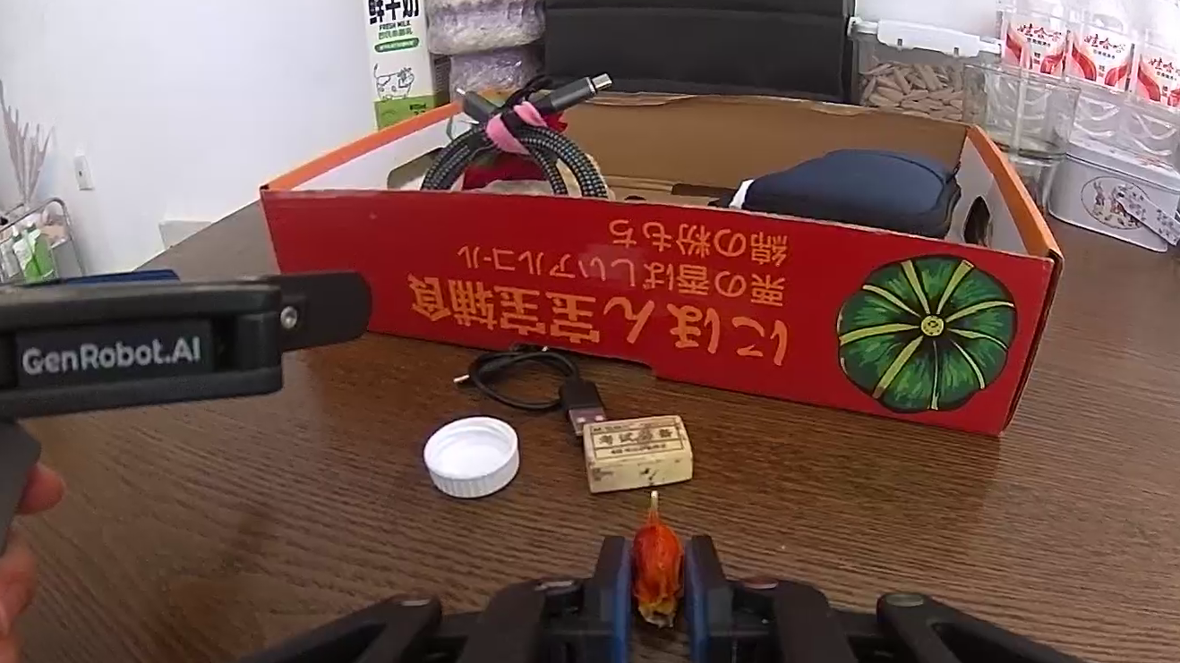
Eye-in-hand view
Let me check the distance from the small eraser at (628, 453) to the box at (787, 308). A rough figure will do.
Estimated: 0.07m.
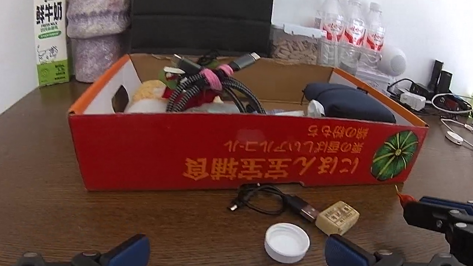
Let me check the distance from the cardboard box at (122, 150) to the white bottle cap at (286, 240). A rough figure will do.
Estimated: 0.13m.
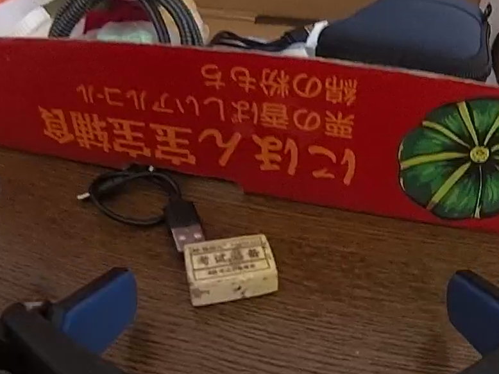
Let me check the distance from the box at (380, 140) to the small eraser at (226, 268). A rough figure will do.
Estimated: 0.07m.
